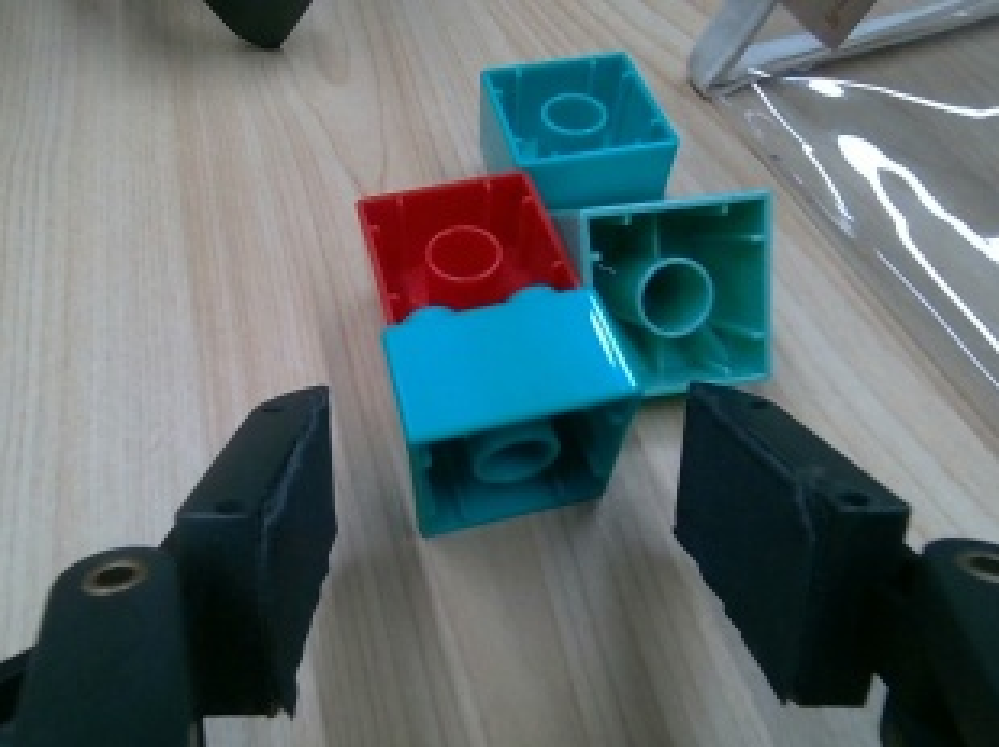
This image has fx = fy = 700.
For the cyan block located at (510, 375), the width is 3.1 cm.
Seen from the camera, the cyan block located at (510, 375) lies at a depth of 9.3 cm.
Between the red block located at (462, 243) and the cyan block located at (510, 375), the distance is 3.5 cm.
